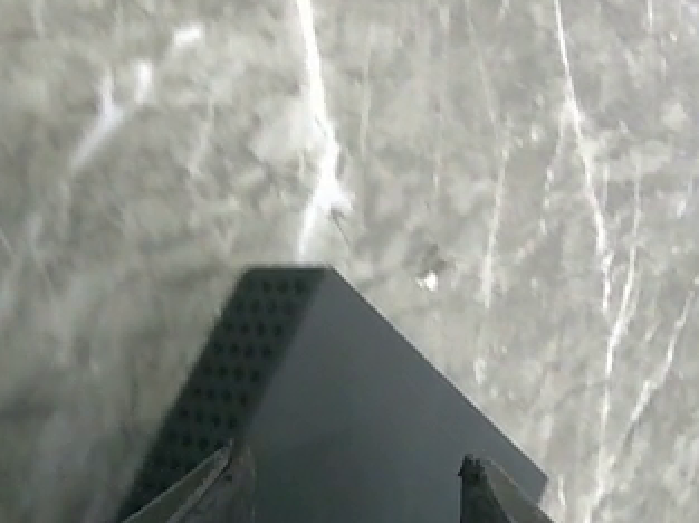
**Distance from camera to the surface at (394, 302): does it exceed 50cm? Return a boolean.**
False

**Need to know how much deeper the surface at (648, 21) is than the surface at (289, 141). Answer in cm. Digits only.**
12.4

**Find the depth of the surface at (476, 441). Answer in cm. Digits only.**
19.8

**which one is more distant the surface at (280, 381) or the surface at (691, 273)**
surface at (691, 273)

